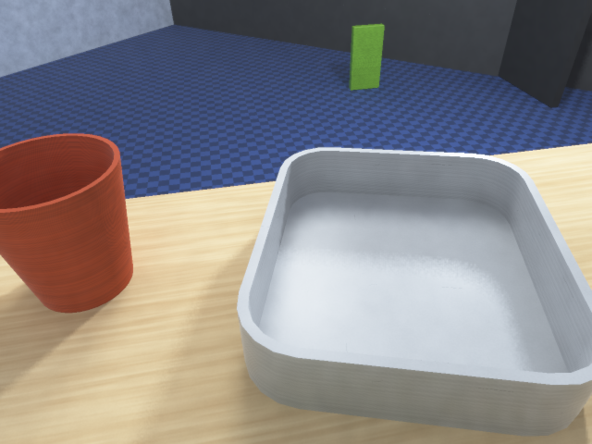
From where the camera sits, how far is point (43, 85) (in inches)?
101.32

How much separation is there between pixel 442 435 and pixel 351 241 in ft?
0.444

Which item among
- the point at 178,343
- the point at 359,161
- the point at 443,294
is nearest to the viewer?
the point at 178,343

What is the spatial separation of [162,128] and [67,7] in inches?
61.48

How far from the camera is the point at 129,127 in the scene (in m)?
2.090

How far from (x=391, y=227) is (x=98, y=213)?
0.191 metres

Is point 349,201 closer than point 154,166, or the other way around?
point 349,201

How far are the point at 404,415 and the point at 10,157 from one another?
0.254 metres

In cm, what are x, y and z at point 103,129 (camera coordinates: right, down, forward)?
(-90.5, -43.2, 207.2)

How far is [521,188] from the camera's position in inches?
11.64

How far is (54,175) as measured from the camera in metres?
0.273

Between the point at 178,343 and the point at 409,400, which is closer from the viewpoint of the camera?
the point at 409,400

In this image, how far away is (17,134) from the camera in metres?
2.054

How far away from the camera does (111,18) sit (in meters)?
3.196

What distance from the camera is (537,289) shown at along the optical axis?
0.851 feet

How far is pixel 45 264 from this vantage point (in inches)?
9.01

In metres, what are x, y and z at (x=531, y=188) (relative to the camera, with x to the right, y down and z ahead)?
(0.151, -0.022, 0.283)
